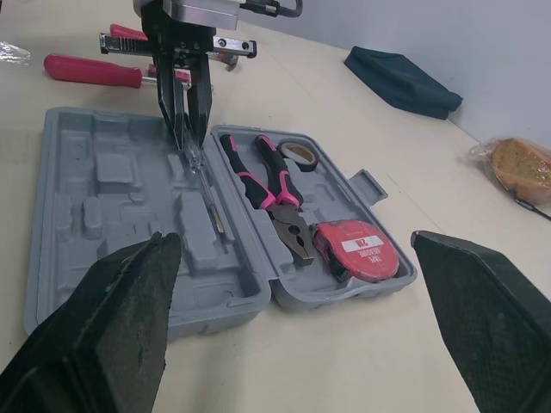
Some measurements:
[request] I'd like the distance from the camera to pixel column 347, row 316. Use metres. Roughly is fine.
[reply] That's 0.23 m.
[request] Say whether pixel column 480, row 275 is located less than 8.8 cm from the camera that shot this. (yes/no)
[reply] yes
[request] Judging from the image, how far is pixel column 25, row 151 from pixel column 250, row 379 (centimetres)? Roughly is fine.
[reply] About 22 cm.
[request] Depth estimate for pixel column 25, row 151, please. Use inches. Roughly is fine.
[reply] About 9 in from the camera.
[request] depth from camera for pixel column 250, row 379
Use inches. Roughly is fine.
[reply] Estimated at 7 in.
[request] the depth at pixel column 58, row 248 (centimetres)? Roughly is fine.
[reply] It's 18 cm away.
